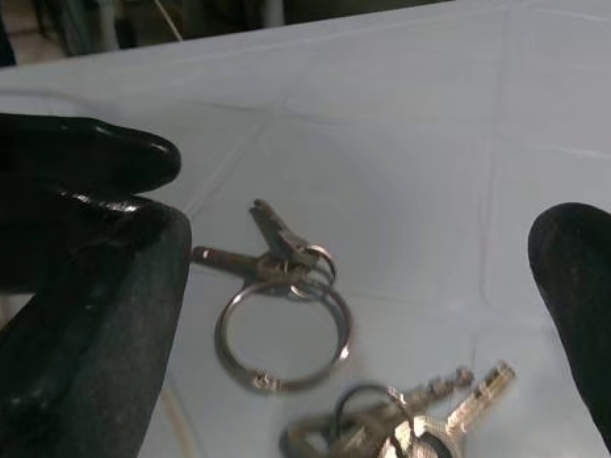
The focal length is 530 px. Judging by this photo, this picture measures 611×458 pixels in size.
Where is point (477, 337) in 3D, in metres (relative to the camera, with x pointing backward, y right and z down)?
(-0.161, 0.052, 0.033)

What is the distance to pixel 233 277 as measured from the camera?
0.572 feet

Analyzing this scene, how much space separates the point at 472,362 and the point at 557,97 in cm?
18.3

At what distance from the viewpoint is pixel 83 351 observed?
6.2 centimetres

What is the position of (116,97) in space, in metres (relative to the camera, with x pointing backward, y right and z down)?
(-0.251, -0.089, -0.062)

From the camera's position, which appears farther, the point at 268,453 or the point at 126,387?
the point at 268,453

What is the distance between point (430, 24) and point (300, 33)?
3.60 inches

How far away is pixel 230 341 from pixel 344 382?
35 millimetres

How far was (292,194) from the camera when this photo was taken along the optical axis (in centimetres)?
20.7

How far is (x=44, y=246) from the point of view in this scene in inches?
4.54

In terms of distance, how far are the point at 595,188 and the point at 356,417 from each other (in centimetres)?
14.9

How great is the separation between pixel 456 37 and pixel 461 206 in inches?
6.74

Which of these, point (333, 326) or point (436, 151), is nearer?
point (333, 326)

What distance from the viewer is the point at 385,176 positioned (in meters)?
0.217

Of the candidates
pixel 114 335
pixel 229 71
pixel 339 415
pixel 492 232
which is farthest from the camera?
pixel 229 71

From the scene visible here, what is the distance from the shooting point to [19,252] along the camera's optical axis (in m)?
0.114

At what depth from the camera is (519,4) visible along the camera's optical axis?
38.3 centimetres

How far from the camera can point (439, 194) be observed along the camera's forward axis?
20.9 cm

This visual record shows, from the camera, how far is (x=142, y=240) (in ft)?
0.268

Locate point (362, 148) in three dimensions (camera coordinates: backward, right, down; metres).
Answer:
(-0.231, 0.025, -0.035)

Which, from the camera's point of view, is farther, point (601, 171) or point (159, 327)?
point (601, 171)

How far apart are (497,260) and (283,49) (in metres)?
0.179

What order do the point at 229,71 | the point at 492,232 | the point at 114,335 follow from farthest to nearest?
1. the point at 229,71
2. the point at 492,232
3. the point at 114,335
